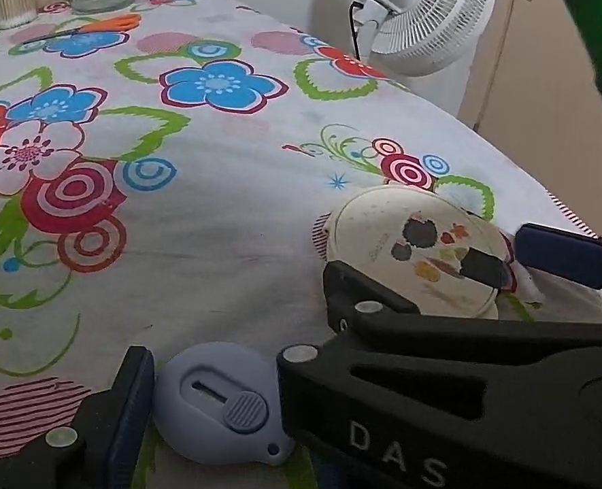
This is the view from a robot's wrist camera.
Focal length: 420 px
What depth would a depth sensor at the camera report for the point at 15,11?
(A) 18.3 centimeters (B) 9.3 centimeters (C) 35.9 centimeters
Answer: (C) 35.9 centimeters
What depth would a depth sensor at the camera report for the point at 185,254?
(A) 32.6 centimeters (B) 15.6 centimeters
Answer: (B) 15.6 centimeters
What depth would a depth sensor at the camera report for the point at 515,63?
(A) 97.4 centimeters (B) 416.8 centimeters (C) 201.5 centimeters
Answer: (A) 97.4 centimeters
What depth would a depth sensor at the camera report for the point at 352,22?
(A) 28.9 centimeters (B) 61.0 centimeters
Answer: (B) 61.0 centimeters
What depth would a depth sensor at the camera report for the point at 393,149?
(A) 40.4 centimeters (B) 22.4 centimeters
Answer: (B) 22.4 centimeters
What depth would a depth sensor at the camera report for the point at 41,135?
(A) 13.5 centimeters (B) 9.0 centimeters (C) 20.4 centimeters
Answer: (C) 20.4 centimeters
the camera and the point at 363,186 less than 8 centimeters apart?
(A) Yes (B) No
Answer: (B) No
